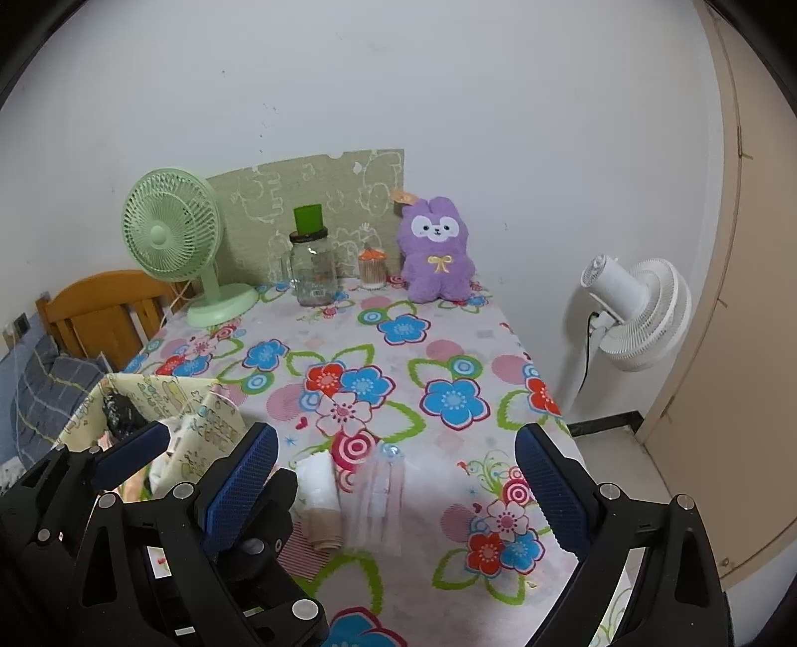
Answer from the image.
Which side of the green fan, right or left as the camera sees it, would you poke so that it slides farther from the purple plush toy?
right
From the camera's view, which side of the green fan faces away from the purple plush toy, right or left, so a sideways reach there won't hit the purple plush toy?
left
